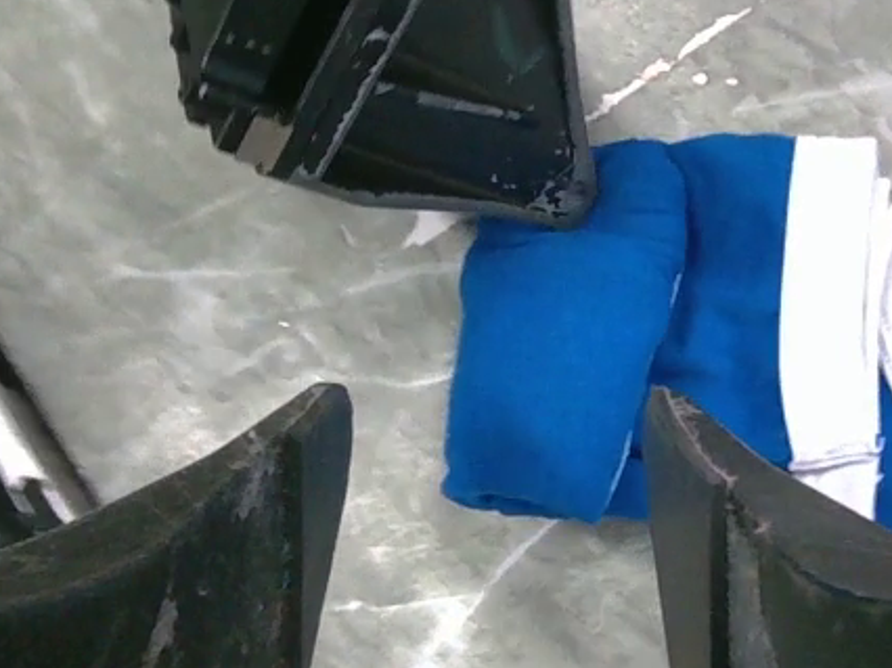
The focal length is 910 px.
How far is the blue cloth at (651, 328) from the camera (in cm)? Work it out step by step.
Physical span ≈ 7.2 cm
Edges: (462, 327), (776, 329)
Apparent span = sqrt((776 - 462)^2 + (329 - 327)^2) = 314 px
Depth = focal length * physical span / apparent span = 910 * 7.2 / 314 = 20.9 cm
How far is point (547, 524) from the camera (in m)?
0.230
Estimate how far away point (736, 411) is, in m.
0.210
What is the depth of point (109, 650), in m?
0.068
